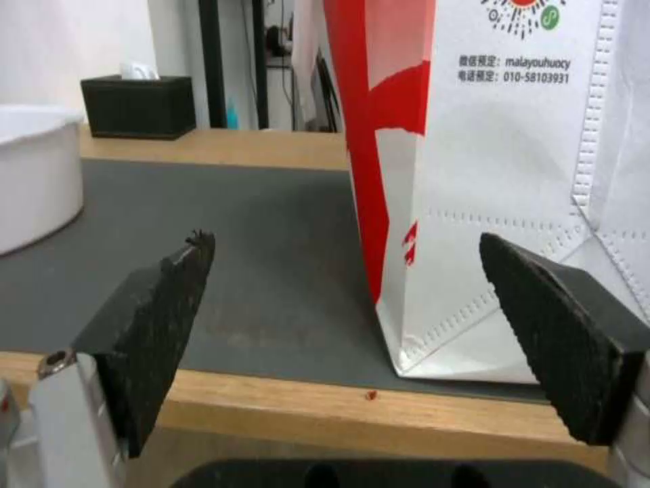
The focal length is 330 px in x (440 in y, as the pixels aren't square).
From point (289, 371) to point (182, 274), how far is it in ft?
0.540

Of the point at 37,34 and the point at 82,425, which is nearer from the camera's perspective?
the point at 82,425

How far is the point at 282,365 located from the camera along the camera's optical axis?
10.15 inches

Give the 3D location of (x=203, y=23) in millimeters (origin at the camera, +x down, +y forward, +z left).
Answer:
(-451, 893, 337)

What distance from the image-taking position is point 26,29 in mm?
794

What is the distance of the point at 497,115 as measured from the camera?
0.183 meters

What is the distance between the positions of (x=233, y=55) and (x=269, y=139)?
1.849 feet

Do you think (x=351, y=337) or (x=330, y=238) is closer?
(x=351, y=337)

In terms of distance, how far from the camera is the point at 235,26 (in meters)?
1.183

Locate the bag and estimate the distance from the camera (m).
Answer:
(487,136), 0.187 m

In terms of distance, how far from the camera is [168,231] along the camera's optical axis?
0.426 meters

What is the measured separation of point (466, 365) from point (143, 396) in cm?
20.3

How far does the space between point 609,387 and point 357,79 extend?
0.192 m

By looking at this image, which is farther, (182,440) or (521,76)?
(182,440)

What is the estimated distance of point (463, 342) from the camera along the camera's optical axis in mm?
220

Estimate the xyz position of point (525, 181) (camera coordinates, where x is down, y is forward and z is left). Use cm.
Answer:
(-2.7, 18.8, -11.4)

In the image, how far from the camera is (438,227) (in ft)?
0.674

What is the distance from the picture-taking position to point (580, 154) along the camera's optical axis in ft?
0.590
